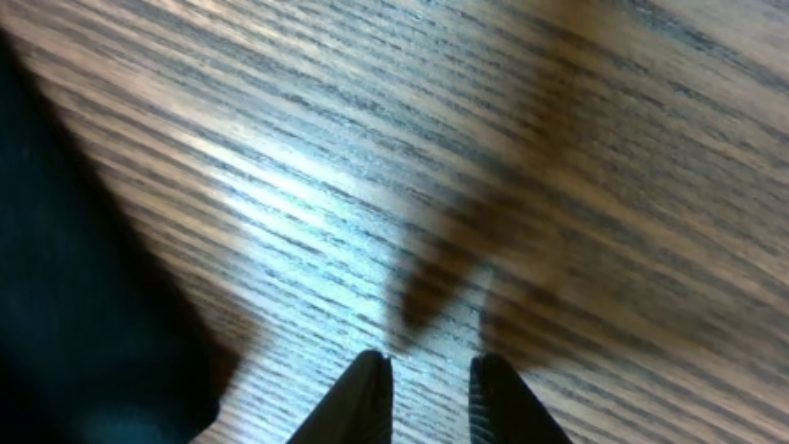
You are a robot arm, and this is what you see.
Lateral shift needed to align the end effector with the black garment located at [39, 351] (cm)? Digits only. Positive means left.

7.5

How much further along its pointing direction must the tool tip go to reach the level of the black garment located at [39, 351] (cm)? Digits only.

1.3

